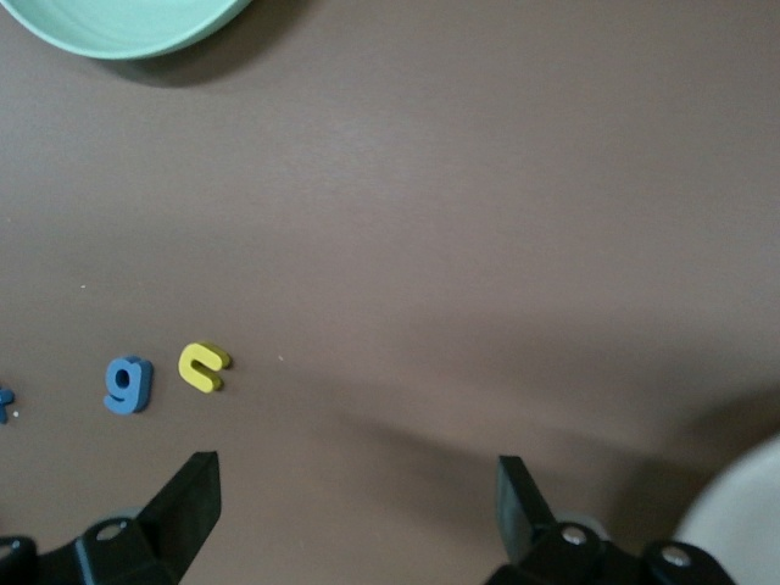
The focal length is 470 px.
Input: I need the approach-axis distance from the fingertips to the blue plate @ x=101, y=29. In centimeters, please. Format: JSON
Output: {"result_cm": 10.6}
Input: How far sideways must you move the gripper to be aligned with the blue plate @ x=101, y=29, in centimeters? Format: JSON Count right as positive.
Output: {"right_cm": -14.2}
